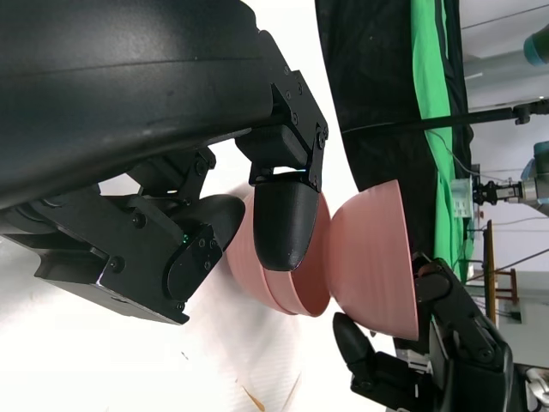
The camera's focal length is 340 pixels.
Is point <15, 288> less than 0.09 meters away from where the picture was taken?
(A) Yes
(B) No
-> B
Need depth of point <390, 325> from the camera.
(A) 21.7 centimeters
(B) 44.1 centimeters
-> A
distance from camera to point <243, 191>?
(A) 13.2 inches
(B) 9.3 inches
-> A
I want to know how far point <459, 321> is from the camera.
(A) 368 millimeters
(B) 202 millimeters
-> B
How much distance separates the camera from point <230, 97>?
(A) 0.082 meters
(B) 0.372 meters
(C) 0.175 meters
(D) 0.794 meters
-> A
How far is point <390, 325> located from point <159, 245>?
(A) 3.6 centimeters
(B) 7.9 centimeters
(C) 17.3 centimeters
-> C
